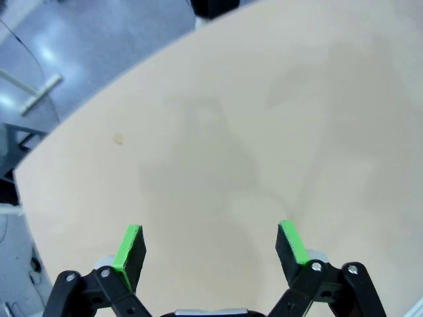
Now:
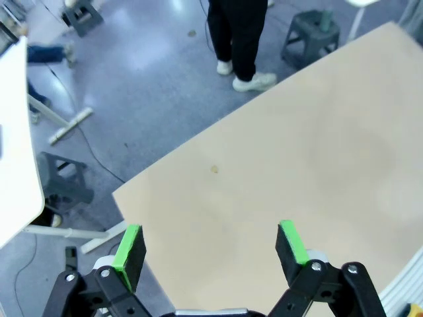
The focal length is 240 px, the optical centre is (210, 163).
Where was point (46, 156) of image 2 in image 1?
[6, 128]
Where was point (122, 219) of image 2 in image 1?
hidden
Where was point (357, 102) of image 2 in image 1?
[357, 43]
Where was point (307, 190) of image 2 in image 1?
[264, 178]
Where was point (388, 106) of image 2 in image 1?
[403, 57]
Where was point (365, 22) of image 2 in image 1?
out of view
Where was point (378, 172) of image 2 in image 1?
[389, 154]
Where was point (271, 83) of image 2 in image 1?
hidden
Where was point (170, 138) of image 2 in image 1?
hidden
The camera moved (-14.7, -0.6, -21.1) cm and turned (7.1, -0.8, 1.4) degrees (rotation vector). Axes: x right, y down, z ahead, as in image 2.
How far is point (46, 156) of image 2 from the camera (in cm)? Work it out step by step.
Match in image 1: (6, 128)
Lens distortion: too large to triangulate
Depth by eye ≈ 124.5 cm
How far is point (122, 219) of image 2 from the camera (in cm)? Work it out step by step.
Match in image 1: hidden, so can't triangulate
Depth by eye ≈ 149.7 cm
